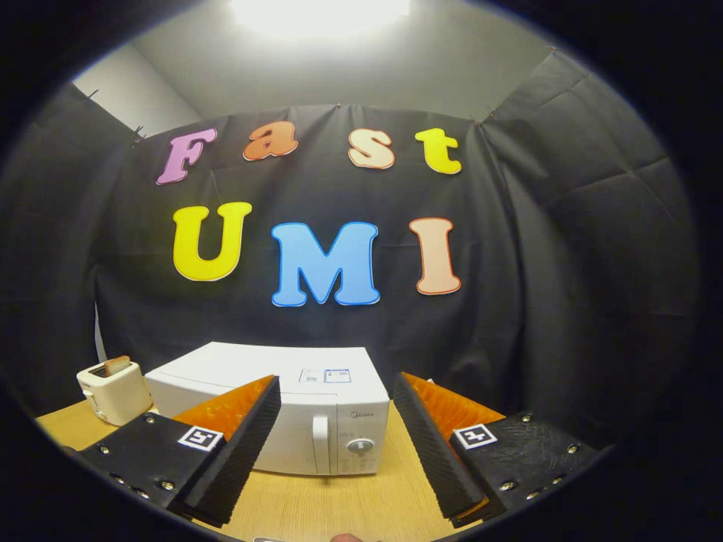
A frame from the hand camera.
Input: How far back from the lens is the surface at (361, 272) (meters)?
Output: ~0.765 m.
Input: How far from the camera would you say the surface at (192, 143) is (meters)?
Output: ~0.776 m.
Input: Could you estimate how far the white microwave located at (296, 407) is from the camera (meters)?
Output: ~0.256 m.
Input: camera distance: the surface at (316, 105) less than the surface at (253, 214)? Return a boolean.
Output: False
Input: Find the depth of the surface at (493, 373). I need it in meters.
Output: ~0.664 m.
